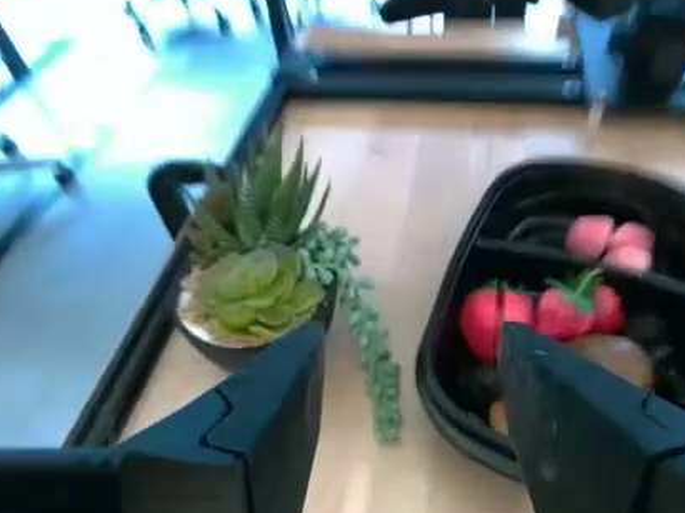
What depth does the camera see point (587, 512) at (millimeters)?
approx. 71 mm

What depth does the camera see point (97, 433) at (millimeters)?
approx. 324 mm

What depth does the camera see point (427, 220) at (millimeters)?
approx. 430 mm

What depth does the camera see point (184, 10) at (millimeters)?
approx. 2710 mm

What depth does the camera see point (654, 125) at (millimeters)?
approx. 473 mm

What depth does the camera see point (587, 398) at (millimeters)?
approx. 70 mm

